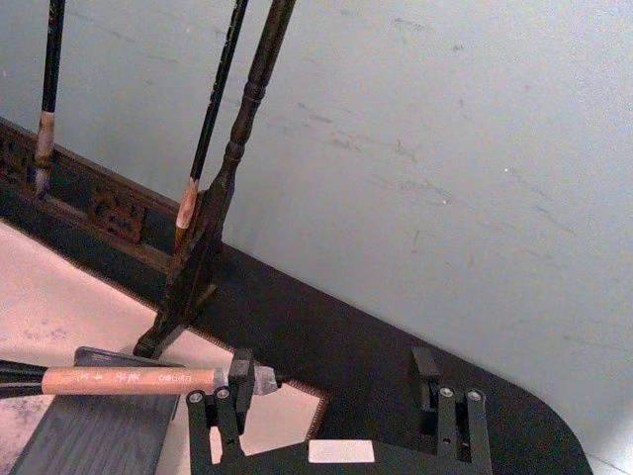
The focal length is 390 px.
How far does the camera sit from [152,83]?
43.2 centimetres

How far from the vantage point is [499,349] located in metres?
0.430

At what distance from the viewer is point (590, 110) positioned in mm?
330

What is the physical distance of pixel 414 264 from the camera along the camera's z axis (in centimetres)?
42.2

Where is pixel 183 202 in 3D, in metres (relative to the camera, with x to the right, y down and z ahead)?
(-0.089, -0.024, 0.266)

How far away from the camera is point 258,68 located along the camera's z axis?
0.233m

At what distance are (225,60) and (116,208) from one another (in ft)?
0.479

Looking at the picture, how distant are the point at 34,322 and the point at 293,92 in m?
0.300

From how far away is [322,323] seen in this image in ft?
1.319

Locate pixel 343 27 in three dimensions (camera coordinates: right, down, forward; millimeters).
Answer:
(27, -196, 360)

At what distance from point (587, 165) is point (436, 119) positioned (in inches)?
5.49

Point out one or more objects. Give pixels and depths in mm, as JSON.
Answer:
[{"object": "brush", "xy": [130, 378], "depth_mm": 194}]

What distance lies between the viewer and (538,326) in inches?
16.10

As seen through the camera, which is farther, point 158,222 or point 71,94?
point 71,94

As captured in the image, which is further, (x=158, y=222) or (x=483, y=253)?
(x=158, y=222)

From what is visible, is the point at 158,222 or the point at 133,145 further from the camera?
the point at 133,145

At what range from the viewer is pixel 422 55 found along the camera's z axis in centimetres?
35.1

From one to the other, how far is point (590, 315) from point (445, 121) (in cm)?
24.6
